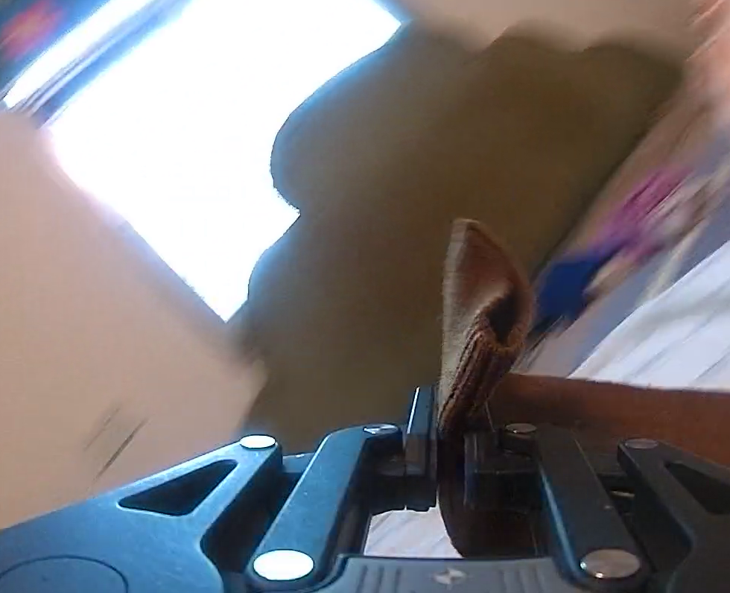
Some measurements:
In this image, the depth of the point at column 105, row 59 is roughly 1.40 meters.
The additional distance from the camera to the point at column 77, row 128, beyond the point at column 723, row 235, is 0.81 meters.
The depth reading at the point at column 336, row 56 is 1.54 meters.
